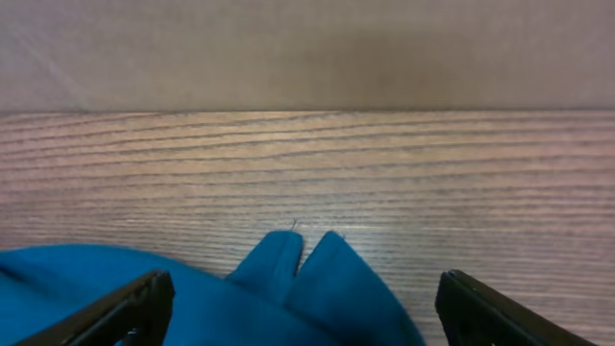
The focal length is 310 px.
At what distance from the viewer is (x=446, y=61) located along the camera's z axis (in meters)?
0.180

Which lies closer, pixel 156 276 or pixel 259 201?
pixel 156 276

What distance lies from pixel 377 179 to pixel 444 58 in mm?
80

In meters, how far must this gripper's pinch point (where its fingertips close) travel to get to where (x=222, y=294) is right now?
0.078

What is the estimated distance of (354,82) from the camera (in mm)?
198

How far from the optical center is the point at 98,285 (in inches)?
6.51

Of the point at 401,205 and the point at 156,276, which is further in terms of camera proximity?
the point at 401,205

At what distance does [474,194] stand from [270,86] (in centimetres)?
14.1

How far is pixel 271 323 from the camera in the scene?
5.76 inches

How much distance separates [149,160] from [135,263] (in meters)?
0.070

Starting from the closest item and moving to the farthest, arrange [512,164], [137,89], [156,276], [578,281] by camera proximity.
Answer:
[156,276]
[578,281]
[512,164]
[137,89]

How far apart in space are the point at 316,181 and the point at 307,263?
51 millimetres

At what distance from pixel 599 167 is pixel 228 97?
0.235 meters

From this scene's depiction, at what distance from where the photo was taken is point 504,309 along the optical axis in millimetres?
66

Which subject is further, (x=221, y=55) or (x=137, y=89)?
(x=137, y=89)

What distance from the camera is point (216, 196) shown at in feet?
0.627

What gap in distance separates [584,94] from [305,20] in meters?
0.184

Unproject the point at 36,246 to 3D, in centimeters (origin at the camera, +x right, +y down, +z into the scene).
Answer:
(-15.9, 4.4, 18.3)

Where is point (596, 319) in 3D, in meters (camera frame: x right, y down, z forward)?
(0.139, 0.070, 0.147)

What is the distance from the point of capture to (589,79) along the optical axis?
0.186 metres

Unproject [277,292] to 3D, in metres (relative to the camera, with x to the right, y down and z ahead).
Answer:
(-0.014, 0.060, 0.155)

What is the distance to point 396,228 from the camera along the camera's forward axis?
0.174 metres

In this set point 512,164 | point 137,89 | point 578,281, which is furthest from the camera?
point 137,89

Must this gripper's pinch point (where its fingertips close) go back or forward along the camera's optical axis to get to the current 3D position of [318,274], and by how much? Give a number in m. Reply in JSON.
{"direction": "forward", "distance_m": 0.064}

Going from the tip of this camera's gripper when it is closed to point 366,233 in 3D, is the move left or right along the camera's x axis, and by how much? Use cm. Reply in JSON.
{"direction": "right", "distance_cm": 3.5}

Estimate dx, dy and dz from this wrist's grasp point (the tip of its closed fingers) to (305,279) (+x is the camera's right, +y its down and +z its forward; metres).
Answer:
(0.000, 0.019, 0.063)

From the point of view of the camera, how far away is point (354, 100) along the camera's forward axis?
21.2 centimetres
